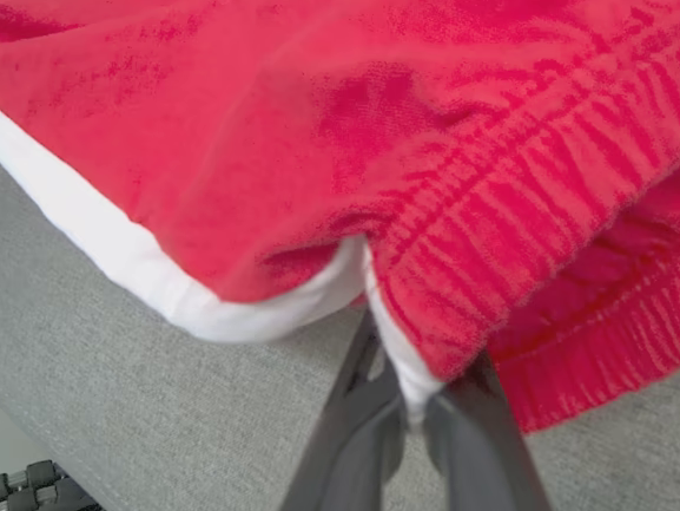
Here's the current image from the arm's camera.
Q: What is the depth value of the ribbed waistband seen at (x=582, y=179)? I need it in m.
A: 0.08 meters
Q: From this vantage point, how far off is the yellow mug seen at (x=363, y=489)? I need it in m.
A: No yellow mug in this image
